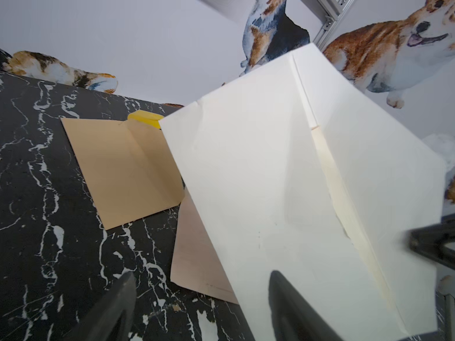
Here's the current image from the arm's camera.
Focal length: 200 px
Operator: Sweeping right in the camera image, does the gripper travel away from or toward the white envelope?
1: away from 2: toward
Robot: 2
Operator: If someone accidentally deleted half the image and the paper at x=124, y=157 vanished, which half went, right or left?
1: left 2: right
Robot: 1
